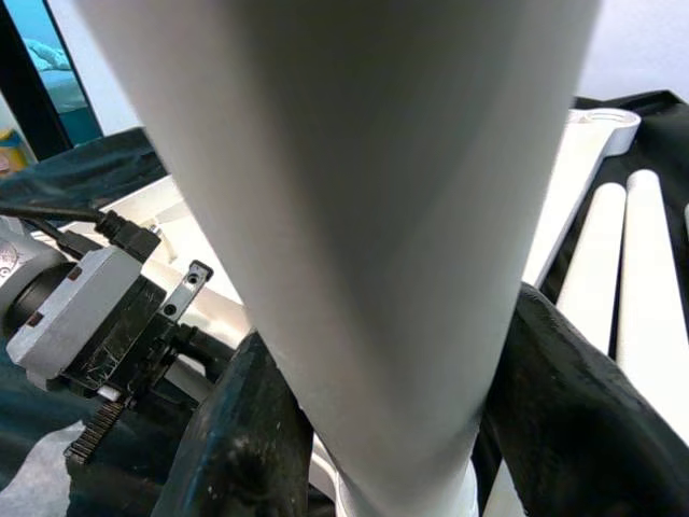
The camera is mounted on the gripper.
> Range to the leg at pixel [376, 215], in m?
Somewhere near 0.053 metres.
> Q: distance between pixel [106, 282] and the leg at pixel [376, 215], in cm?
15.9 centimetres or so.
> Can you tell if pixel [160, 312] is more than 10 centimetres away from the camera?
Yes
